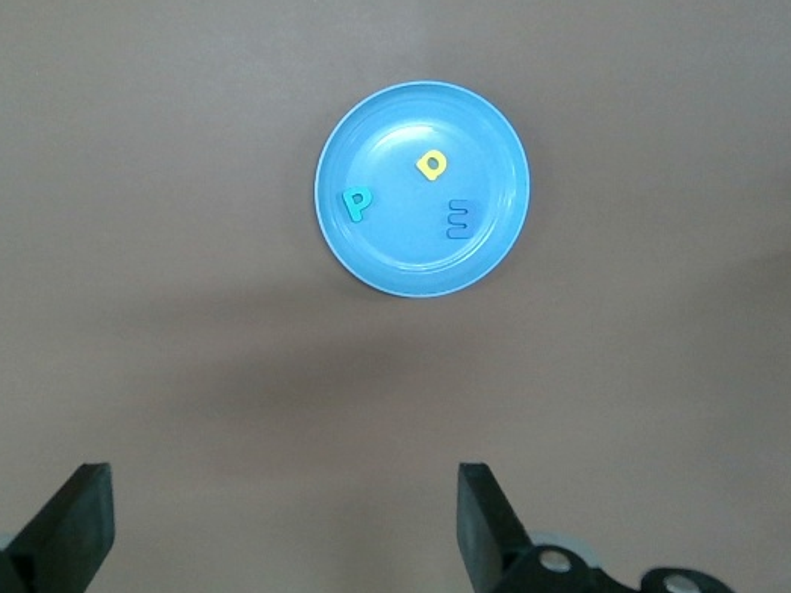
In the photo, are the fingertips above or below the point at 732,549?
above
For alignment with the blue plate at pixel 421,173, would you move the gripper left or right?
right
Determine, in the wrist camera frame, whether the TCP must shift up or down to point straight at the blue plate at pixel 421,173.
up
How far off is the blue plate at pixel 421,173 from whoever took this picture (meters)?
0.552 meters
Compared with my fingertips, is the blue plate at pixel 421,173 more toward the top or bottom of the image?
top
